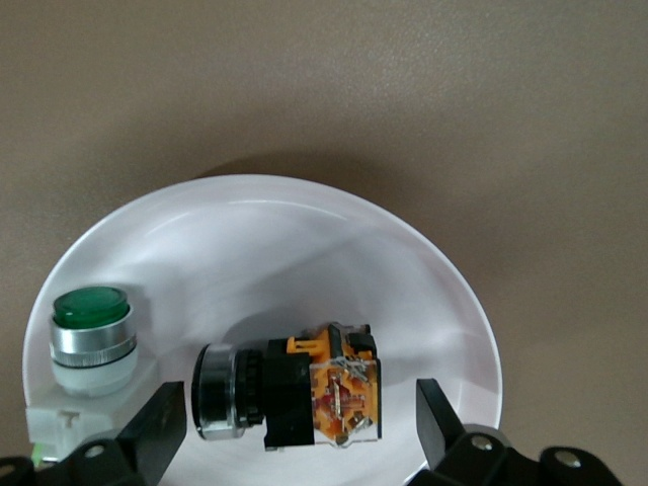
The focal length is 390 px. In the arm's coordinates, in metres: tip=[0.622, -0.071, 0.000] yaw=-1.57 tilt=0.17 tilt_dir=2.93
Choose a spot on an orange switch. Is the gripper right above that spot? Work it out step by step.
Orange switch: pixel (289, 398)
Where the gripper would land: (300, 387)
Gap right in the image ~ -0.002 m
Gap up in the image ~ 0.009 m (measured in the arm's xy plane; from this camera angle, the point appears below the landing spot)
Image right, in the arm's axes = (cos(yaw), sin(yaw)) = (cos(-1.57), sin(-1.57)) = (0.001, -1.000)
Image up, in the arm's axes = (-sin(yaw), cos(yaw)) = (1.000, 0.001)
Move = gap right * image right + gap up * image up = -0.002 * (0.001, -1.000) + 0.009 * (1.000, 0.001) = (0.009, 0.002) m
Goal = tip + move = (0.622, -0.071) + (0.009, 0.002) = (0.631, -0.069) m
Length of the move = sqrt(0.009**2 + 0.002**2) = 0.009 m
Lined up (within 0.02 m)? 0.009 < 0.02, so yes
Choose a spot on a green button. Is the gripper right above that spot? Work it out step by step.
Green button: pixel (92, 339)
Where the gripper would land: (300, 387)
Gap right in the image ~ -0.070 m
Gap up in the image ~ 0.034 m
Image right, in the arm's axes = (cos(yaw), sin(yaw)) = (cos(-1.57), sin(-1.57)) = (0.001, -1.000)
Image up, in the arm's axes = (-sin(yaw), cos(yaw)) = (1.000, 0.001)
Move = gap right * image right + gap up * image up = -0.070 * (0.001, -1.000) + 0.034 * (1.000, 0.001) = (0.034, 0.070) m
Goal = tip + move = (0.622, -0.071) + (0.034, 0.070) = (0.656, -0.001) m
Length of the move = sqrt(0.034**2 + 0.070**2) = 0.078 m
Lined up (within 0.02 m)? 0.078 >= 0.02, so no
